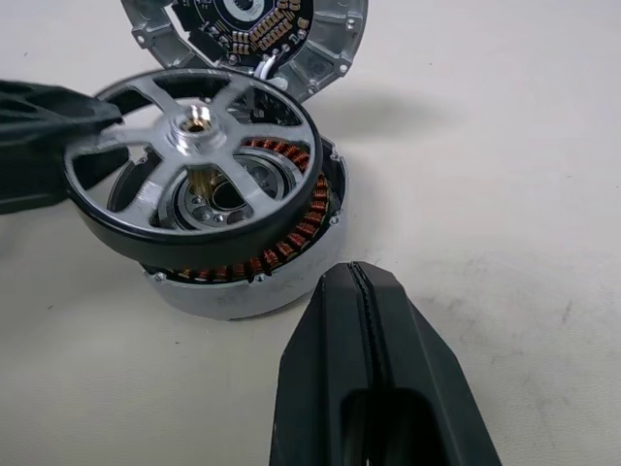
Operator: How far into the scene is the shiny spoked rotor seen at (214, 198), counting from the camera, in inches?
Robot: 5.1 in
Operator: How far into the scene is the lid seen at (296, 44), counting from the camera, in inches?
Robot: 6.1 in
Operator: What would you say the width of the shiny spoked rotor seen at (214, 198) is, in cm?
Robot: 7.2 cm
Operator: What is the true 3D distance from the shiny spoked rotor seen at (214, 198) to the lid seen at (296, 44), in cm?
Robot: 7.6 cm
